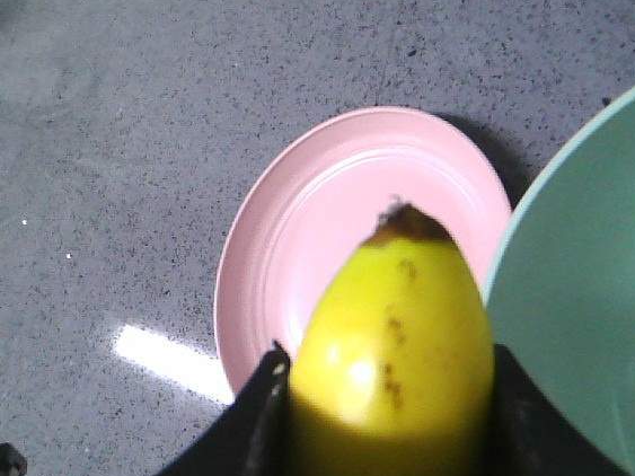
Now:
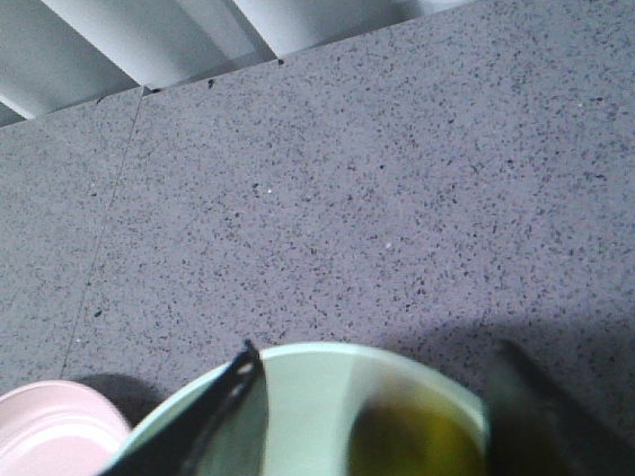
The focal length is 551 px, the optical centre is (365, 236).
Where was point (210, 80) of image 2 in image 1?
out of view
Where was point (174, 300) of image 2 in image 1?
[509, 36]
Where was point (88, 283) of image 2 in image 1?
[398, 22]
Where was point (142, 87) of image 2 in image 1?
out of view
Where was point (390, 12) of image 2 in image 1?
out of view
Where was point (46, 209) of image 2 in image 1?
out of view
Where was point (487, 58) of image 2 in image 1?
out of view
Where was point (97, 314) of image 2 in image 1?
[411, 53]
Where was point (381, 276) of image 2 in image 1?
out of view
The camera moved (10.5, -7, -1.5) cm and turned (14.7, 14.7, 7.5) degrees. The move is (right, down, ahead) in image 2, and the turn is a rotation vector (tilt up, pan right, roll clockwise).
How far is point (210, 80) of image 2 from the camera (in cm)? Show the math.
Same point in image 1: out of view, so can't triangulate
Estimated depth ≈ 42.6 cm
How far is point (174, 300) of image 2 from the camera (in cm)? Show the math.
Same point in image 1: (509, 36)
Lens distortion: small
With the camera's turn undone = (509, 36) rotated by (-14.7, -14.7, -7.5) degrees = (344, 182)
Parallax in x = 344 − 174 = 170 px
Pixels from centre = 344 − 365 = -21 px
Depth = (focal length × move right − pixels from centre × move ahead) ÷ parallax = (551 × 10.5 − (-21) × (-1.5)) ÷ 170 = (5785.5 − 31.5) ÷ 170 = 5754 ÷ 170 = 33.8 cm
